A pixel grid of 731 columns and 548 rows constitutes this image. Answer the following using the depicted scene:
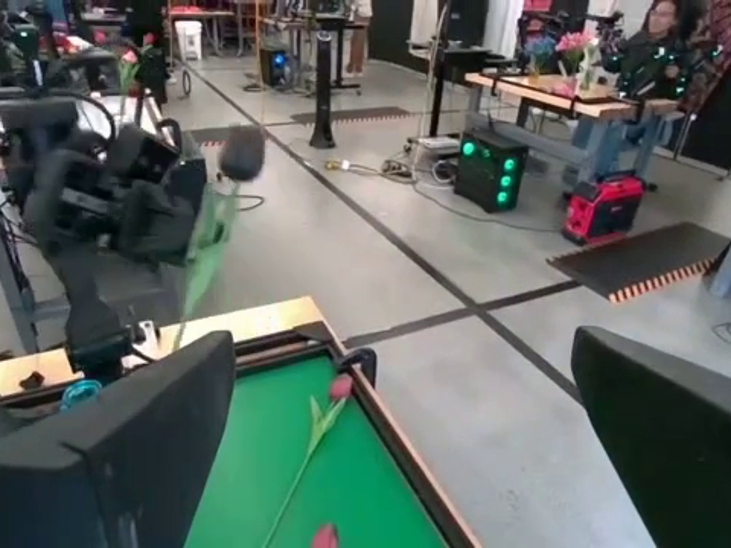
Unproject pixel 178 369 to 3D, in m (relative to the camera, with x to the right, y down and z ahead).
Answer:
(-0.031, 0.016, 0.081)

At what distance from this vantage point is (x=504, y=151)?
132.26 inches

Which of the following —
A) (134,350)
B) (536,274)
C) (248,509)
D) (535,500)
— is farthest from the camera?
(536,274)

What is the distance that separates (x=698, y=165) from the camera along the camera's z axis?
472.8cm

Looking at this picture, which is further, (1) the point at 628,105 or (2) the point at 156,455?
(1) the point at 628,105

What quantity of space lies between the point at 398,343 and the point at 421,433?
1.704 ft

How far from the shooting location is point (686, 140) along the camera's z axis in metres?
4.634

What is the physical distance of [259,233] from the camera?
3.090 meters

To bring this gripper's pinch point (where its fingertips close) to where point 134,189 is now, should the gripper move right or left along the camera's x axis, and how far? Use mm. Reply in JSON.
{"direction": "left", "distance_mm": 193}

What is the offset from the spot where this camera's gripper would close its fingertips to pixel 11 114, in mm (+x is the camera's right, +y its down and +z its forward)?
(-297, -148, 282)

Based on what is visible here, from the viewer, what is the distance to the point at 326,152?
4.516 m

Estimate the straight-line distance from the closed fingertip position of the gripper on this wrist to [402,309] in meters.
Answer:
2.387

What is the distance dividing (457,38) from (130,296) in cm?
326.7

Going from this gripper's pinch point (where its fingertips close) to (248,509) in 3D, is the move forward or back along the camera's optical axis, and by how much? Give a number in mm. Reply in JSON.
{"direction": "forward", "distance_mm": 520}

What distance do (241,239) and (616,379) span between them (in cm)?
304.2

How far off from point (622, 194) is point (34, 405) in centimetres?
323.1

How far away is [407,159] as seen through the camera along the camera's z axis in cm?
438.0

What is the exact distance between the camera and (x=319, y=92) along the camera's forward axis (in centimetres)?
445.0

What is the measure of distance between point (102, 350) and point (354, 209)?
2.893 meters

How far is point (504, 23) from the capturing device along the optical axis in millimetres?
4006

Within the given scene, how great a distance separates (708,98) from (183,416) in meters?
5.488

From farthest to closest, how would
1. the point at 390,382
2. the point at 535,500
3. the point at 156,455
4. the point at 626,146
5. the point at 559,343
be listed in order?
the point at 626,146, the point at 559,343, the point at 390,382, the point at 535,500, the point at 156,455

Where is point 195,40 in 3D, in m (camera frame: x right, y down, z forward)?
(-1.980, -2.723, 5.639)

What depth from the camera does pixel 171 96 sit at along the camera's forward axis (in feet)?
18.494

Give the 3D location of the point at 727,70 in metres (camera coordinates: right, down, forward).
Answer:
(3.043, -1.711, 4.218)

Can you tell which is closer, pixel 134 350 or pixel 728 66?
pixel 134 350
